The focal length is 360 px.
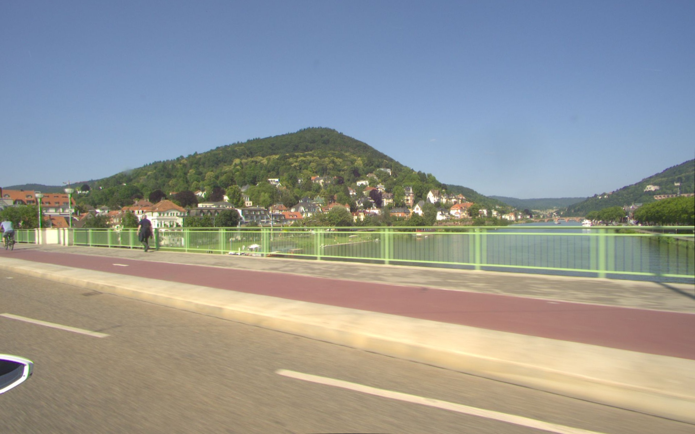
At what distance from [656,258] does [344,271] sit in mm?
6468

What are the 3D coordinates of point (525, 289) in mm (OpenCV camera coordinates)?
(3288, 1178, 6565)

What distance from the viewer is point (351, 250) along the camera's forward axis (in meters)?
10.8

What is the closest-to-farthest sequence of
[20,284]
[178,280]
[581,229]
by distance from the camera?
[581,229] → [178,280] → [20,284]

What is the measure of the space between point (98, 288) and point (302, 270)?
4834mm

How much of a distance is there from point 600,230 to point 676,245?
1.22 m

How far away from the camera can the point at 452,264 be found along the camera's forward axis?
9.07 meters

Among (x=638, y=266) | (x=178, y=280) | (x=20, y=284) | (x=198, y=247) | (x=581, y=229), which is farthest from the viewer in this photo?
(x=198, y=247)

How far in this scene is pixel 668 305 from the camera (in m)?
5.33

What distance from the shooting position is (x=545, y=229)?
788 centimetres

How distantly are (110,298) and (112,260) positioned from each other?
636 centimetres

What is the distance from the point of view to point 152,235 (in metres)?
16.4

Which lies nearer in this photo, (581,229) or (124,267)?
(581,229)

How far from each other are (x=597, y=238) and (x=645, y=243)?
78 centimetres

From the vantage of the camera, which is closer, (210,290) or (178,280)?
(210,290)

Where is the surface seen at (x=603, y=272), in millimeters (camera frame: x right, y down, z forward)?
(5260, 966, 7310)

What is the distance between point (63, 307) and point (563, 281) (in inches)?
388

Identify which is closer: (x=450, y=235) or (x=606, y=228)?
(x=606, y=228)

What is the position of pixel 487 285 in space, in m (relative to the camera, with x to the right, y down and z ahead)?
(2.74, 1.17, 7.01)

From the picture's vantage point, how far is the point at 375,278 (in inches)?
316

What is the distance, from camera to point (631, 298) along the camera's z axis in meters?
5.77

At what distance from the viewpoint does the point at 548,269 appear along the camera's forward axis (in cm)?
785

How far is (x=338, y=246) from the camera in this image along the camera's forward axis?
36.6 feet
